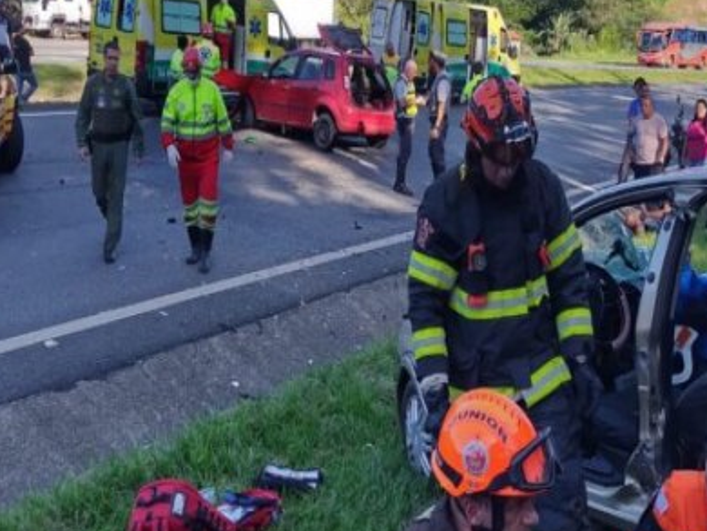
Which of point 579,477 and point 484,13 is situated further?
point 484,13

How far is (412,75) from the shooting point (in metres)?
13.7

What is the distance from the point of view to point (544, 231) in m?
3.68

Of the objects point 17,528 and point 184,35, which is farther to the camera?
point 184,35

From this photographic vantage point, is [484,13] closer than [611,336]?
No

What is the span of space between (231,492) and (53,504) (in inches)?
31.4

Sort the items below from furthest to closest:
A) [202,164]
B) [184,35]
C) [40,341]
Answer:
[184,35]
[202,164]
[40,341]

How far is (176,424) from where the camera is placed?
588 centimetres

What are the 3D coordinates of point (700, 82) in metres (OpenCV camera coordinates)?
(15.53, -8.20, 44.83)

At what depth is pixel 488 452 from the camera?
2.35m

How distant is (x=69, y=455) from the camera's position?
5.42 m

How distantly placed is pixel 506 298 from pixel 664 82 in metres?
42.0

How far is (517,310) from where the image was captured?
366 cm

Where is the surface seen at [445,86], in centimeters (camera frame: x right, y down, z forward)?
(119, -233, 1295)

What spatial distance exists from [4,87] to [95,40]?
6.24 m

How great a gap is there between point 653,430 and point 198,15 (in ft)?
50.9

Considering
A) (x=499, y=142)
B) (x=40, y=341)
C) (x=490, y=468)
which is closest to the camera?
(x=490, y=468)

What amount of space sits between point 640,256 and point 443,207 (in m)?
1.94

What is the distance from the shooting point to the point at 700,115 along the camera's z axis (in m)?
12.9

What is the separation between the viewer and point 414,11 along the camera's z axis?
25.9 meters

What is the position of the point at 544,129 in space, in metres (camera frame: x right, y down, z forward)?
(4.07, -2.90, 21.35)

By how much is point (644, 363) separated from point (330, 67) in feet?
41.7

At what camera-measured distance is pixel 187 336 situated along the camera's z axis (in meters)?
6.98
